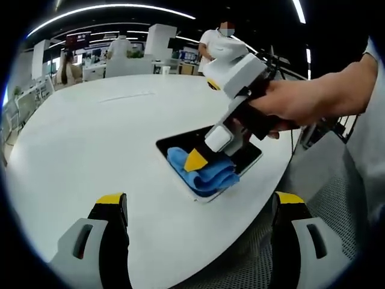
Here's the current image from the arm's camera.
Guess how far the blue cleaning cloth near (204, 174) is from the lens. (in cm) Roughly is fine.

18 centimetres.

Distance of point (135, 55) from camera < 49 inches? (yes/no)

No.

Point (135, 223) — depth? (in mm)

135 millimetres.

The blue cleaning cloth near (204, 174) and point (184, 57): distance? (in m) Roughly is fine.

5.32 metres.

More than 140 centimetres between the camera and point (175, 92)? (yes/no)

No.

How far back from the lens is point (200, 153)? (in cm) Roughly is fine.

17 centimetres.

